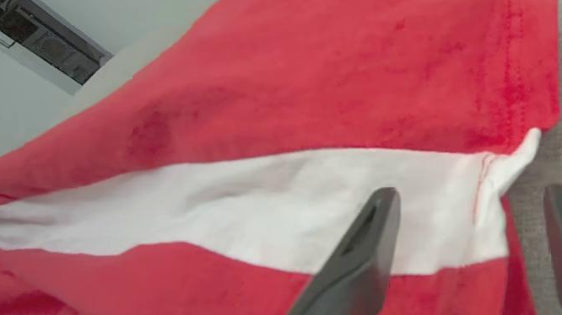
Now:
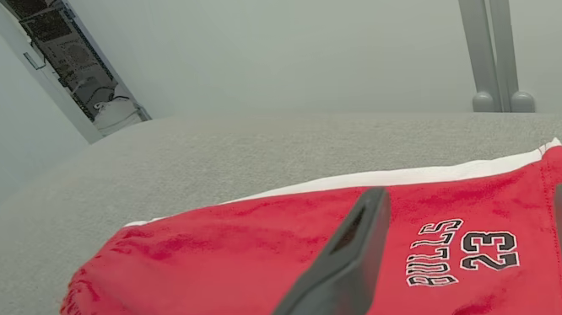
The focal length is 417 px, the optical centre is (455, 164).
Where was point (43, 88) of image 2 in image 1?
[19, 62]
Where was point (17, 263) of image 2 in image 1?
hidden
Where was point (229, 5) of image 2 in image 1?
out of view
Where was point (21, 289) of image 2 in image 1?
hidden
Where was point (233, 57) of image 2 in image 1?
out of view
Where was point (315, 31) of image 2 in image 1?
out of view
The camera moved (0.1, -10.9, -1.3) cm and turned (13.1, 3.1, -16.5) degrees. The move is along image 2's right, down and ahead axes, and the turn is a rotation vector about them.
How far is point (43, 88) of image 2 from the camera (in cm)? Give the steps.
Match in image 1: (19, 62)
Lens distortion: too large to triangulate
Depth ≈ 80.7 cm
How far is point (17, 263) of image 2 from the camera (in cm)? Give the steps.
Match in image 1: hidden, so can't triangulate
Depth ≈ 35.7 cm
